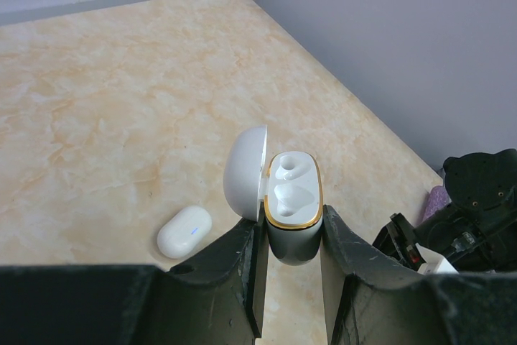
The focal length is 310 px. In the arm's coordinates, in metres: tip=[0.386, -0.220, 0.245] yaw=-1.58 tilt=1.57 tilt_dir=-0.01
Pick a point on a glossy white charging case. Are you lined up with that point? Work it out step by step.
Glossy white charging case: at (286, 190)
Where the gripper would land if lowered straight down: (293, 212)
Offset right in the picture ≈ -0.017 m
Offset up in the picture ≈ -0.008 m (measured parallel to the ground, though from here the point appears above the landing spot)
Picture right, in the arm's axes = (cos(yaw), sin(yaw)) = (cos(-1.58), sin(-1.58)) = (-0.009, -1.000)
Picture up, in the arm's axes = (-sin(yaw), cos(yaw)) = (1.000, -0.009)
Move = offset right * picture right + offset up * picture up = -0.017 * (-0.009, -1.000) + (-0.008) * (1.000, -0.009) = (-0.008, 0.017) m
Target = tip + move = (0.386, -0.220) + (-0.008, 0.017) = (0.378, -0.203) m
Distance to move = sqrt((-0.008)^2 + 0.017^2) = 0.019 m
Lined up (within 0.02 m)? 0.019 < 0.02, so yes
